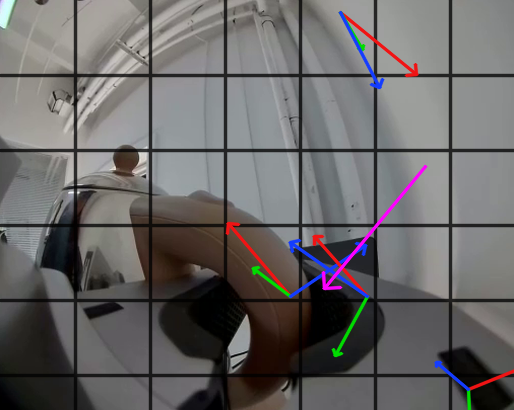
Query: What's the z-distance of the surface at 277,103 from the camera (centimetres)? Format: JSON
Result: {"answer_cm": 66.4}
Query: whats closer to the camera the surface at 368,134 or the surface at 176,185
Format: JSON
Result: {"answer": "surface at 368,134"}
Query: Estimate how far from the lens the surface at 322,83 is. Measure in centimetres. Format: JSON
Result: {"answer_cm": 59.1}
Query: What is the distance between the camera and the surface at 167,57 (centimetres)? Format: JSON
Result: {"answer_cm": 111.7}
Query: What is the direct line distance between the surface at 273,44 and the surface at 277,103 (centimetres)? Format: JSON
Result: {"answer_cm": 53.8}
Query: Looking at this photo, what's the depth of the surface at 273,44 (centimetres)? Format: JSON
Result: {"answer_cm": 67.7}
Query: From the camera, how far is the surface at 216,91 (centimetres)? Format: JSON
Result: {"answer_cm": 88.4}
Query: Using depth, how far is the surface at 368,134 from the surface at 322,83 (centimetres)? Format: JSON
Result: {"answer_cm": 35.9}
